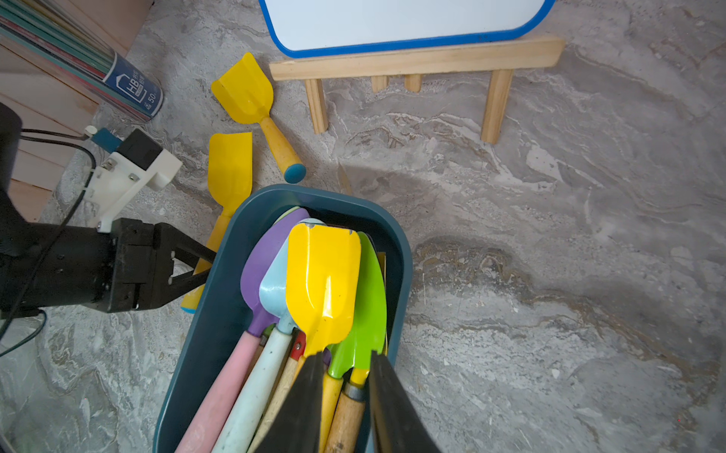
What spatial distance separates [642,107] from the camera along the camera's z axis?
0.714ft

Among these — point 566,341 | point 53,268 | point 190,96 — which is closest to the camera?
point 53,268

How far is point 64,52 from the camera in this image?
12.16 inches

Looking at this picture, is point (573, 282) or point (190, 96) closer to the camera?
point (573, 282)

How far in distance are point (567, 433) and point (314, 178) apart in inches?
11.65

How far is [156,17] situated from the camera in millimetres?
491

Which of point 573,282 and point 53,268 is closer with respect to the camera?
point 53,268

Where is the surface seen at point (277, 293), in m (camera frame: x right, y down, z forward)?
(-0.062, 0.057, 0.223)

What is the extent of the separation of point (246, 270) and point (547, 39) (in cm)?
28.1

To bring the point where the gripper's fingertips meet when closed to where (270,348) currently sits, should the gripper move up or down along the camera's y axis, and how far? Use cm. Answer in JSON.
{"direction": "down", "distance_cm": 4.8}

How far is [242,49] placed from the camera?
0.392 m

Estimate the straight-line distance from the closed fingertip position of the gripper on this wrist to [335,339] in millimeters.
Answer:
110

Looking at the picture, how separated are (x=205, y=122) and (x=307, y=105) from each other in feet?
0.540

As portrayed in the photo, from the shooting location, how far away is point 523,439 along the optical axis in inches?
7.40

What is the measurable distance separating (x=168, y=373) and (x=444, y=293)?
31.1 cm

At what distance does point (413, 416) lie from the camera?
64 mm

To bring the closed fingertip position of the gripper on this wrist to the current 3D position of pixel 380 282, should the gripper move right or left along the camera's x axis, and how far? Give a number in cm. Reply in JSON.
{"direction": "right", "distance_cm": 2.4}

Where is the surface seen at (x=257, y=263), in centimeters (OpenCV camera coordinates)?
(-8.5, 3.5, 23.9)

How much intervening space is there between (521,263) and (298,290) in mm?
189

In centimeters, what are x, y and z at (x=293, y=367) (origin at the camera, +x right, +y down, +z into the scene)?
(-4.6, 11.6, 21.7)

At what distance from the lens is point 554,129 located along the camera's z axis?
0.766 feet

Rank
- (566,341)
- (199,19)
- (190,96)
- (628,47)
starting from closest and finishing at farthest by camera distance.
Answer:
(566,341) → (628,47) → (190,96) → (199,19)

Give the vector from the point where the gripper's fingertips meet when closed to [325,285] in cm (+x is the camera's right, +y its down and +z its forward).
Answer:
(-1.9, -0.5, 10.7)

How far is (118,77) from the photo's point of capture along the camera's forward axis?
1.169ft

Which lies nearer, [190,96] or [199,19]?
[190,96]

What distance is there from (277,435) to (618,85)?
1.143 ft

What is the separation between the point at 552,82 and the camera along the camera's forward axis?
9.63 inches
